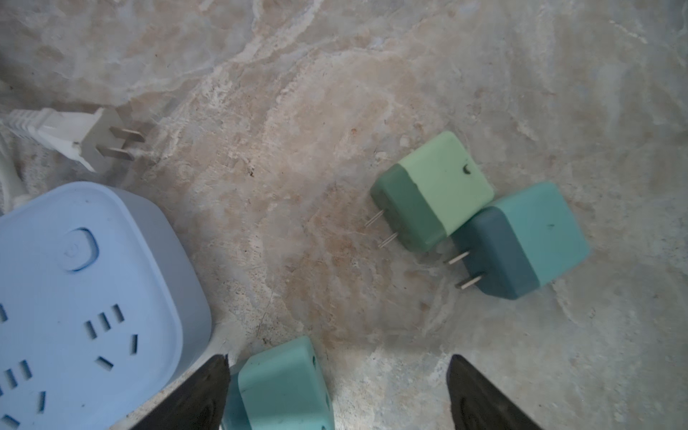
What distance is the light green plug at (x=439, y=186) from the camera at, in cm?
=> 11.4 cm
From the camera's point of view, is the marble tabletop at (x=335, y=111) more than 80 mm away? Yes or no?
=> yes
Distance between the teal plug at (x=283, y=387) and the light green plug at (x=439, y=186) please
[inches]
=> 4.4 in
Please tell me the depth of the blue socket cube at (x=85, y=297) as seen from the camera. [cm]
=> 10.3 cm
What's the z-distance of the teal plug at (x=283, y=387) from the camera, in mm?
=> 107 mm
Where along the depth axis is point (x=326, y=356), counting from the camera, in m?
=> 0.133 m
